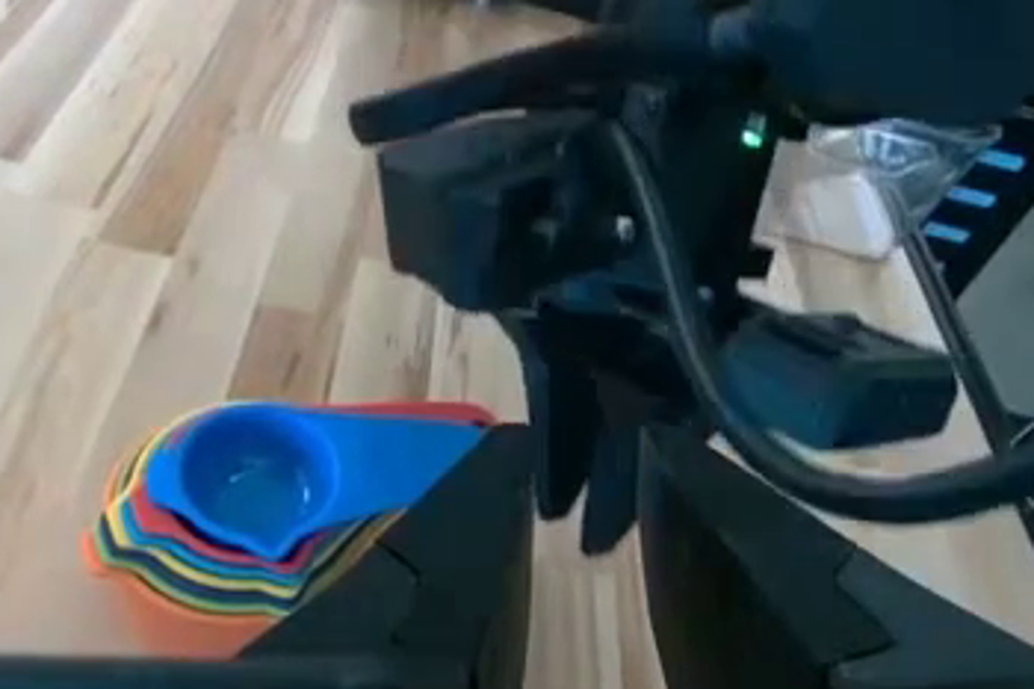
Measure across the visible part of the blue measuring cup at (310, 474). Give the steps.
Real span ~ 4.5 cm
Opposite edges: (304, 535), (318, 408)
Apparent span = sqrt((318 - 304)**2 + (535 - 408)**2) = 128 px
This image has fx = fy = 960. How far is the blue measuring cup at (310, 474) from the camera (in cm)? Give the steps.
Depth = focal length * real span / apparent span = 960 * 4.5 / 128 = 33.8 cm
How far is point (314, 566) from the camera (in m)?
0.30
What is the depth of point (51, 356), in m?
0.41
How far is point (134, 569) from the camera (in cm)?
29.2
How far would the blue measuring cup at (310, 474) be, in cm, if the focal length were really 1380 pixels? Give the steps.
Depth = focal length * real span / apparent span = 1380 * 4.5 / 128 = 48.5 cm
